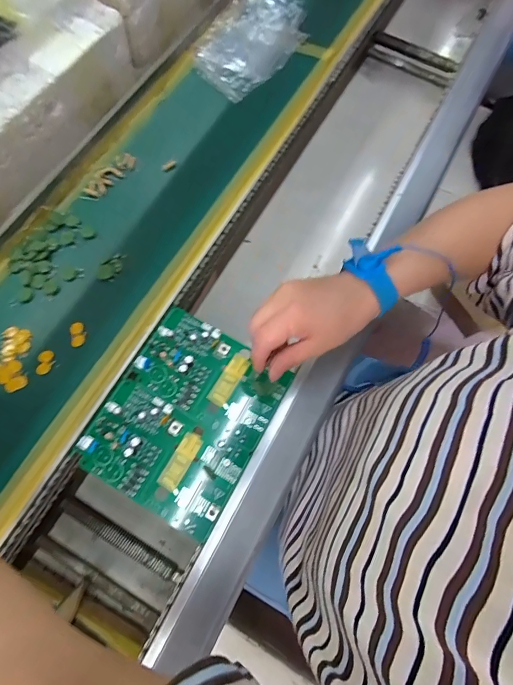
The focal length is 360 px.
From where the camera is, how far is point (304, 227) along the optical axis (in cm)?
56.4

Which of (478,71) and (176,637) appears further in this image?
(478,71)

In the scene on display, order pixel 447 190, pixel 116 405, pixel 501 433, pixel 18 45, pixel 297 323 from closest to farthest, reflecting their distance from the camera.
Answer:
pixel 501 433
pixel 297 323
pixel 116 405
pixel 18 45
pixel 447 190

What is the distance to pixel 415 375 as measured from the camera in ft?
1.060

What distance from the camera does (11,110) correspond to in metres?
0.410

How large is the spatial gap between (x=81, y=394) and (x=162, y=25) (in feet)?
1.950

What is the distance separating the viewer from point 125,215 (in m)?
0.438

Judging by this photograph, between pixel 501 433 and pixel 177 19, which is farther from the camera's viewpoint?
pixel 177 19

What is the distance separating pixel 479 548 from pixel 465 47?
88.7 centimetres

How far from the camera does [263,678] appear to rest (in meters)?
0.468

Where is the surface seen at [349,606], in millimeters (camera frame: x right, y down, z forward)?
(57, 162, 223)

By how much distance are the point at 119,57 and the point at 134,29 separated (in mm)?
66

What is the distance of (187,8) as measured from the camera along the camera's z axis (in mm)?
596

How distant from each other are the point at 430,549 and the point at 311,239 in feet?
1.478

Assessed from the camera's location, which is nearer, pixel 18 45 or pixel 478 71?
pixel 18 45

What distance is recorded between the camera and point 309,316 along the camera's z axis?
29.0 cm

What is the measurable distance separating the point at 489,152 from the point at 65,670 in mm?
1027

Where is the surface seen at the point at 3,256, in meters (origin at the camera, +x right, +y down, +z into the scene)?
(-0.291, -0.099, 0.401)

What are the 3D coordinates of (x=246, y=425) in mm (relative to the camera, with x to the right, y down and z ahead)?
(-11, 88, 379)

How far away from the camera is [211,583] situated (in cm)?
44.9

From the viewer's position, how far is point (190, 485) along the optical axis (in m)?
0.357

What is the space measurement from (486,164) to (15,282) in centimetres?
92.8

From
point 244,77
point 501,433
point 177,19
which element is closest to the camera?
point 501,433
